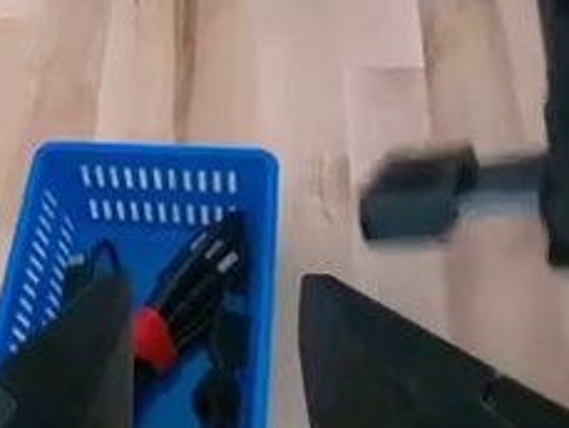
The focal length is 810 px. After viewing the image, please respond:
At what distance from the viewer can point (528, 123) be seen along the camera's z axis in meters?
0.450

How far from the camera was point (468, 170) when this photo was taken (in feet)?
0.937

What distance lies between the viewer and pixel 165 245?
0.404m

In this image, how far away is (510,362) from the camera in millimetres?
384

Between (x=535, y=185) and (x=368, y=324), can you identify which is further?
(x=535, y=185)

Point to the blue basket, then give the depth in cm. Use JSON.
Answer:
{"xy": [147, 260], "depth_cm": 40.0}

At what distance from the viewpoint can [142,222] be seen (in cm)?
40.5

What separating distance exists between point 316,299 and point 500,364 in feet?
0.992

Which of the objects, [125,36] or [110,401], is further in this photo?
[125,36]

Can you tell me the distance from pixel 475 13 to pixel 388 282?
7.28 inches

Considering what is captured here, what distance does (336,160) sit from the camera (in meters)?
0.436

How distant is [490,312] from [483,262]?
1.00 inches

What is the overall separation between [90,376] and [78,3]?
0.458 metres

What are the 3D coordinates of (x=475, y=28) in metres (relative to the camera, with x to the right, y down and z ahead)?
(0.108, -0.108, 0.485)

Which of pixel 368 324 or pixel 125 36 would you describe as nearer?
pixel 368 324

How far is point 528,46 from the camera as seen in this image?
0.479m

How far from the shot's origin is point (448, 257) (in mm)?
410

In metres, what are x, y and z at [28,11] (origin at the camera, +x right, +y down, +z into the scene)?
(-0.163, -0.129, 0.489)
